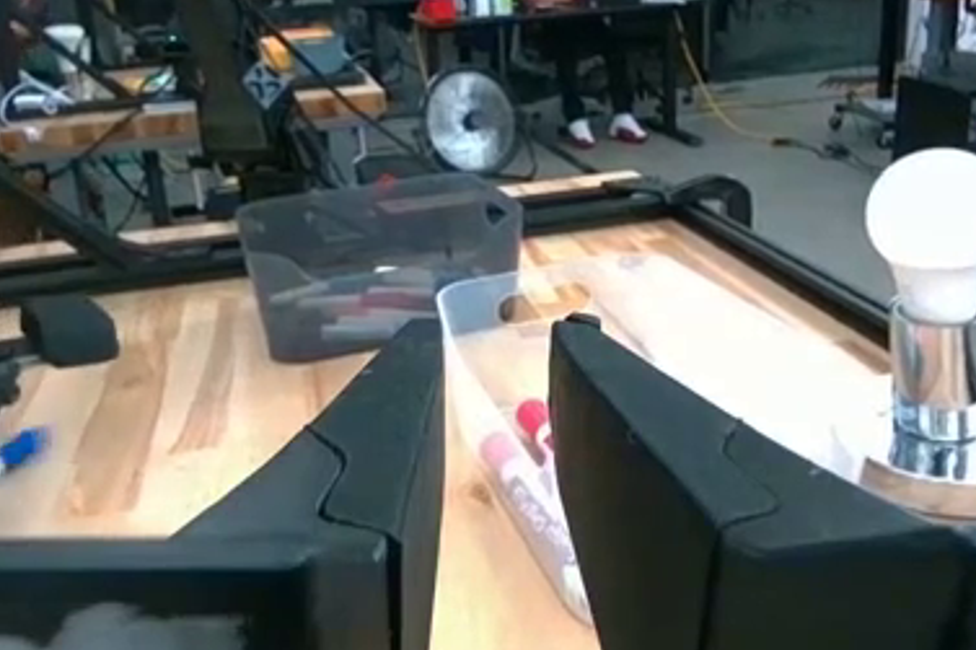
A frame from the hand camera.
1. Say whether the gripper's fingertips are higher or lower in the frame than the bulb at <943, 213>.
The gripper's fingertips are lower in the frame.
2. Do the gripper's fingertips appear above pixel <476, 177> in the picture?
No.
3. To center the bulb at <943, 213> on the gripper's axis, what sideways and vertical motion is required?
You'd move 0.206m to the right and 0.067m down.
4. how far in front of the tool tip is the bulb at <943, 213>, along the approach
0.238m or so.
